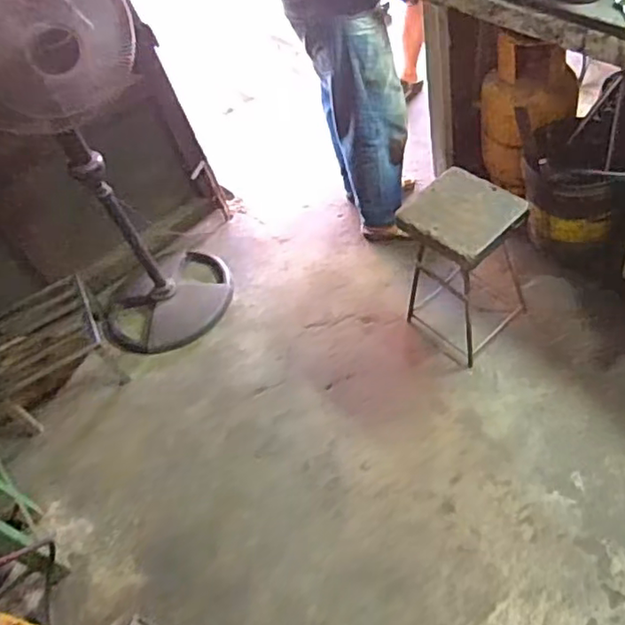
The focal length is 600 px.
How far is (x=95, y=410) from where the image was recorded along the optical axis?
6.791ft

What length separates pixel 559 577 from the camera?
1.388 meters

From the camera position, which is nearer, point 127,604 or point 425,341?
point 127,604

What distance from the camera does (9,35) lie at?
152.3 cm

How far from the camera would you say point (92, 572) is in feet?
5.632

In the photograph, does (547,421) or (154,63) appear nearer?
(547,421)

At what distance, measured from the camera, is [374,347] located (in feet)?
6.263

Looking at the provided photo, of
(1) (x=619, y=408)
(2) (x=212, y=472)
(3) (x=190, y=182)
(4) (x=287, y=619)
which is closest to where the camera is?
(4) (x=287, y=619)

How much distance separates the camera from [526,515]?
1.487 m

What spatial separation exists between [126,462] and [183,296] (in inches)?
22.06

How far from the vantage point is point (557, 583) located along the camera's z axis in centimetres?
138.3

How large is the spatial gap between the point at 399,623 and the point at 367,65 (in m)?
1.424

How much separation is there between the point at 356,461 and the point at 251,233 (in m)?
1.061

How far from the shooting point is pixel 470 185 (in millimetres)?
1510

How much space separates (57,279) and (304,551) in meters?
1.192

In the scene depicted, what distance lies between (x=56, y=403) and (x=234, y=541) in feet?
2.553

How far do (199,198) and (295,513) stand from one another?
1212 mm

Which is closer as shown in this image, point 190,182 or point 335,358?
point 335,358

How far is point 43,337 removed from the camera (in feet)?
6.934

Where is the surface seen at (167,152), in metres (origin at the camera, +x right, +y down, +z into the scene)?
(-0.482, -0.559, 2.112)

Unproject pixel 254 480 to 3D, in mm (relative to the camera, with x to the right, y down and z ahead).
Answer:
(-147, 458, 1791)

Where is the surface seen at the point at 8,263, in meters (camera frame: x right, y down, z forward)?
(-0.920, -0.165, 2.015)

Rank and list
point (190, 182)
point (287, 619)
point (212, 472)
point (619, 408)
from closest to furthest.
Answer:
point (287, 619) → point (619, 408) → point (212, 472) → point (190, 182)
